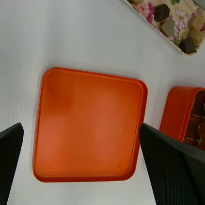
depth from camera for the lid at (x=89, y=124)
It's 32.3 cm away.
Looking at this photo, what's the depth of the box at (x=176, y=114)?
34.6 cm, roughly.
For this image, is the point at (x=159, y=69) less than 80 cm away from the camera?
Yep
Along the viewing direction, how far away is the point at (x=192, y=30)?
Close to 36.7 cm.
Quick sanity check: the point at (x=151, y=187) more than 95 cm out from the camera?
Nope
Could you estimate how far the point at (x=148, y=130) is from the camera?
Close to 13.5 cm.
